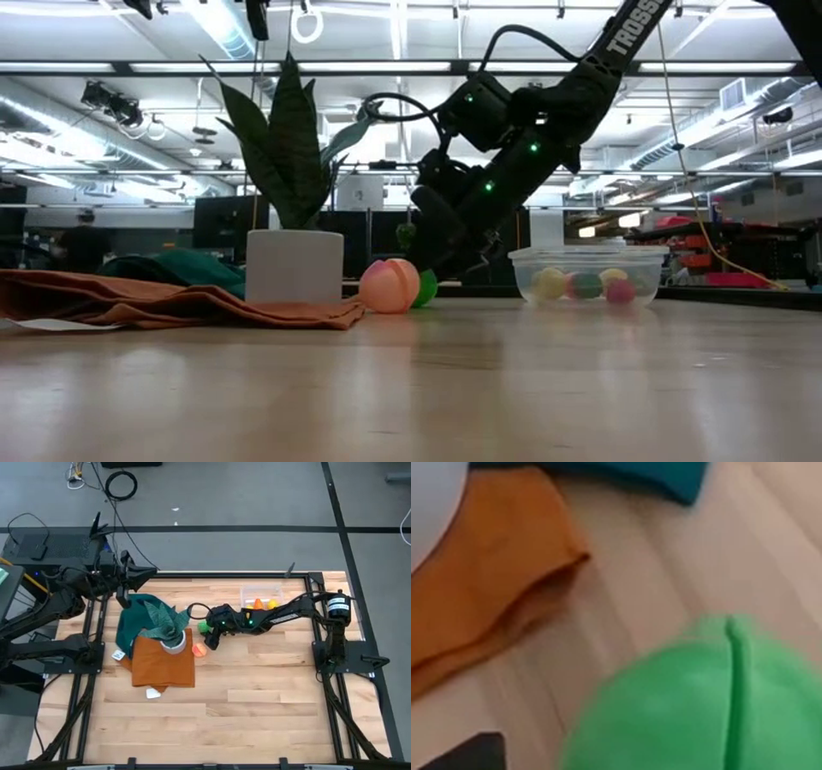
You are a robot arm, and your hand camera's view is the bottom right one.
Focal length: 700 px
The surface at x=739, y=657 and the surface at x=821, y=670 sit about 52 mm from each other.
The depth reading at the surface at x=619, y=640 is 153 mm.
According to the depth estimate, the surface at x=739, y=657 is 99 mm from the camera.
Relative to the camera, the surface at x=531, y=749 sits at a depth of 143 mm.
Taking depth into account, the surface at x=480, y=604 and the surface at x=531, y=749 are 34 mm apart.
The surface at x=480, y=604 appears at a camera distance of 154 mm.
